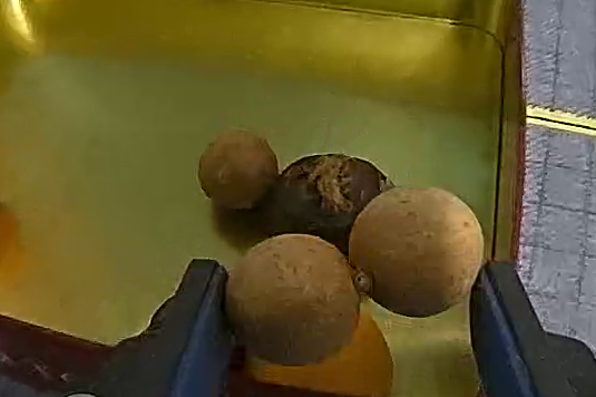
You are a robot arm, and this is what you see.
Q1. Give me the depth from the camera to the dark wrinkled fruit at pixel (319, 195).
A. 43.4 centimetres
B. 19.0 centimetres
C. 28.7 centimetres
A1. B

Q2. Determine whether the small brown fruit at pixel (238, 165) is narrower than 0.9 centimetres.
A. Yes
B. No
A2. B

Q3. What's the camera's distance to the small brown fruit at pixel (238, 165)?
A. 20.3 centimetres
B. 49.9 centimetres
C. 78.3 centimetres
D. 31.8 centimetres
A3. A

